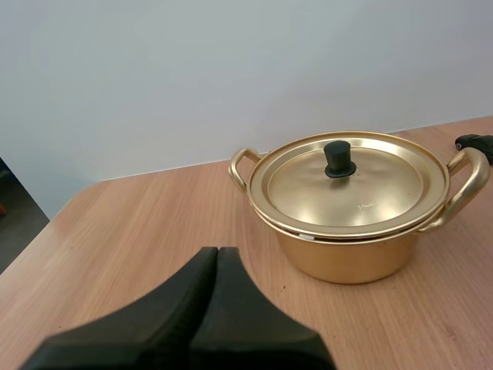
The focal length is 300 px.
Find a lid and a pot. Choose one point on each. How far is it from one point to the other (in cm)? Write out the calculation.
Lid: at (336, 185), depth ≈ 25.1 cm
Pot: at (348, 200), depth ≈ 23.4 cm
Offset across the image ≈ 1.3 cm
Depth offset = 25.1 - 23.4 = 1.7 cm
Total distance = √(offset across the image² + depth offset²) = √(1.3² + 1.7²) = 2.1 cm
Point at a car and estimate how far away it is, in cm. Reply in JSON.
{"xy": [481, 142], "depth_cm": 36.4}
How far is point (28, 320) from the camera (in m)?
0.290
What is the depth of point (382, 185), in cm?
24.2
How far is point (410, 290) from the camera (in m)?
0.239
